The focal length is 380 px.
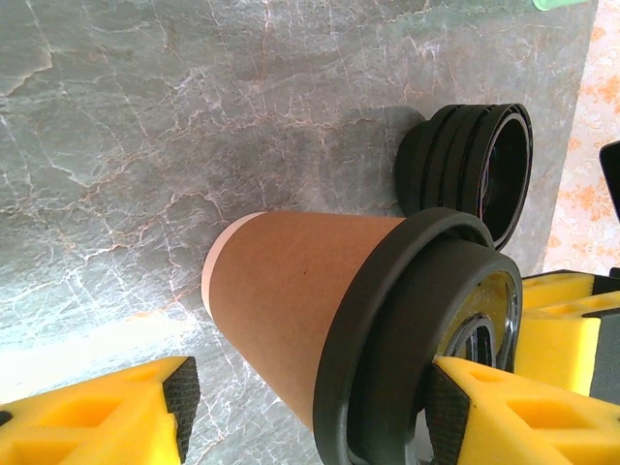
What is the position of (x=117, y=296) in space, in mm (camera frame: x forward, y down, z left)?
(142, 24, 70)

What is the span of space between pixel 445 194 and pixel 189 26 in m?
0.149

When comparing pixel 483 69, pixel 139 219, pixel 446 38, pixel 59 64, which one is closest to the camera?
pixel 59 64

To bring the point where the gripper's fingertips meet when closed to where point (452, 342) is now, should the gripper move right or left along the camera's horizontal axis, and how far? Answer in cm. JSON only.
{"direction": "right", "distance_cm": 3.7}

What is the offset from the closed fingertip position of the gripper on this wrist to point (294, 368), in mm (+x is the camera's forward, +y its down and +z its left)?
(14, 3, 4)

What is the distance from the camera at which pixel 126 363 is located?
0.491 feet

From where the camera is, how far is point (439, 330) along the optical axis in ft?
0.289

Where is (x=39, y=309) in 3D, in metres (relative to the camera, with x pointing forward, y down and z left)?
(0.125, 0.025, 0.088)

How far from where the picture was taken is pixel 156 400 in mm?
71

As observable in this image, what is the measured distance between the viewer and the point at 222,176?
0.161 meters

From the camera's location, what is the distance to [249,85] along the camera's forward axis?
0.530 feet

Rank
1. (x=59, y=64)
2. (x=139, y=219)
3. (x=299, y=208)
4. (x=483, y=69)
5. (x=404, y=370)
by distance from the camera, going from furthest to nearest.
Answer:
1. (x=483, y=69)
2. (x=299, y=208)
3. (x=139, y=219)
4. (x=59, y=64)
5. (x=404, y=370)

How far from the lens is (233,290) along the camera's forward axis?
0.141 meters

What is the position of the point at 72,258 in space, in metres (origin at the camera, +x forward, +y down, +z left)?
(0.129, 0.008, 0.080)

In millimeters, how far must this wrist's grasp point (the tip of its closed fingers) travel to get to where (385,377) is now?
18

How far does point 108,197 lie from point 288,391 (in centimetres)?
9.0

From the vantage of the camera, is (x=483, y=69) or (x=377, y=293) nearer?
(x=377, y=293)

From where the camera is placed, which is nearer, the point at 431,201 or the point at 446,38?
the point at 431,201

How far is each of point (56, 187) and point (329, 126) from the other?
0.415ft

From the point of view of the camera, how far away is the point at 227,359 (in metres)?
0.183

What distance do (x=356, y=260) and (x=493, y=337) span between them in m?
0.053

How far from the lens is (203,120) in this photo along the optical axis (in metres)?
0.151

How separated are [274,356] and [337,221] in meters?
0.048

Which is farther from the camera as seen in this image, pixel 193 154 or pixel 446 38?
pixel 446 38

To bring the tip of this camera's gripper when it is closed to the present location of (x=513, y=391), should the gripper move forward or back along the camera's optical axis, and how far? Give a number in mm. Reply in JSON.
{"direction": "back", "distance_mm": 22}

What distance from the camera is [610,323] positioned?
120 mm

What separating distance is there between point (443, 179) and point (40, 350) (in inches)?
7.79
